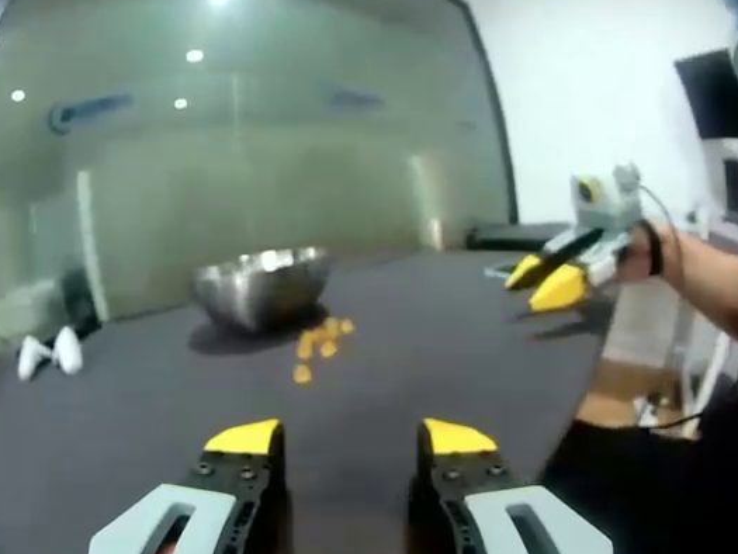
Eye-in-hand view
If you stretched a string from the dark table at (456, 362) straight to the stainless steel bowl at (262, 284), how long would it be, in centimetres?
about 20.3 cm

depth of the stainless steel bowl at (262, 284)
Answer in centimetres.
about 29.4 cm

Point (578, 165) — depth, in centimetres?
about 115.8 cm

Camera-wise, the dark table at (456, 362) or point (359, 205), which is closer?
the dark table at (456, 362)

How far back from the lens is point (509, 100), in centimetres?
about 131.3 cm

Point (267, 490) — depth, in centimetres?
about 6.4 cm

